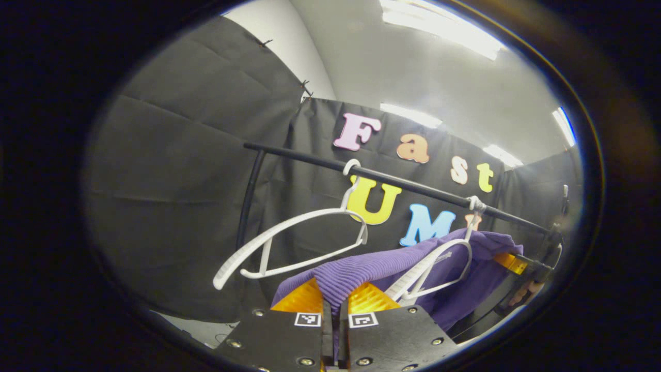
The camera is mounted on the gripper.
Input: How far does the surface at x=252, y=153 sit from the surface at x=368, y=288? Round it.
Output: 95 cm
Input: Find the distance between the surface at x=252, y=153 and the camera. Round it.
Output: 86 cm
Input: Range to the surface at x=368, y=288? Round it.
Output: 10 cm
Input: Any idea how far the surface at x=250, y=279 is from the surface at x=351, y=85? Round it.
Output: 336 cm
